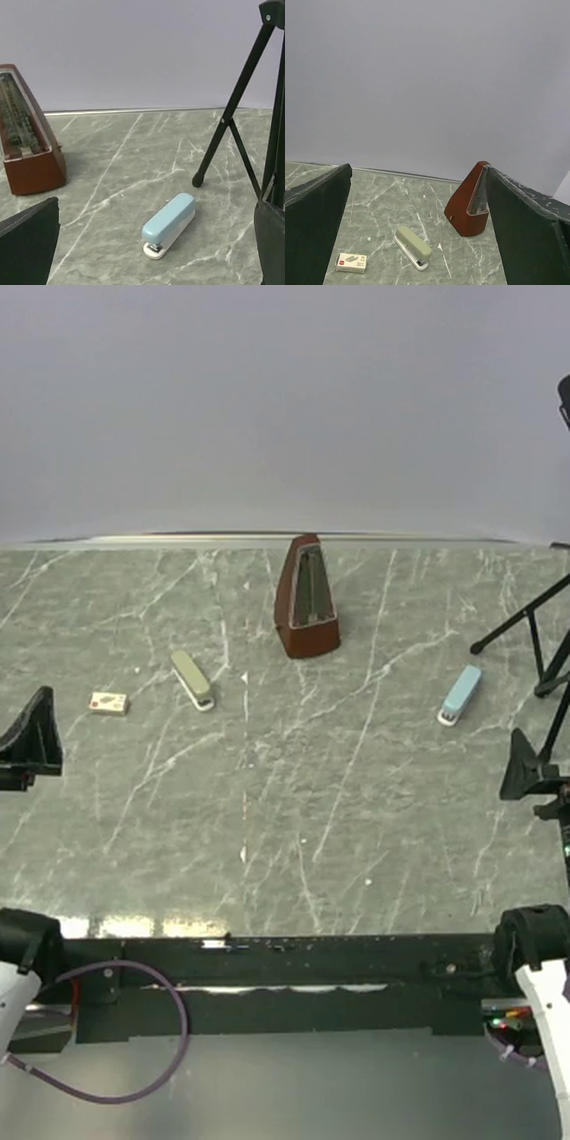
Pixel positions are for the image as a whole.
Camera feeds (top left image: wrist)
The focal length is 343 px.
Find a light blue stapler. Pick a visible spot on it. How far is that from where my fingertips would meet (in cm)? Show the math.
Where the fingertips would meet: at (155, 208), depth ≈ 14.9 cm
Light blue stapler: at (171, 224), depth ≈ 46.2 cm
Ahead = object depth − fingertip depth = 46.2 − 14.9 = 31.3 cm
Right of the fingertips ≈ 1.0 cm
Down from the fingertips ≈ 6.0 cm
Straight-line distance = √(ahead² + right² + down²) = √(31.3² + 1.0² + 6.0²) = 31.9 cm
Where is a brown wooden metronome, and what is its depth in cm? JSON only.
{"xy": [23, 132], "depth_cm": 54.1}
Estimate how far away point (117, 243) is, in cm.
49.5
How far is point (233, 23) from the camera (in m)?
0.671
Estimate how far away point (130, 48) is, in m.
0.714
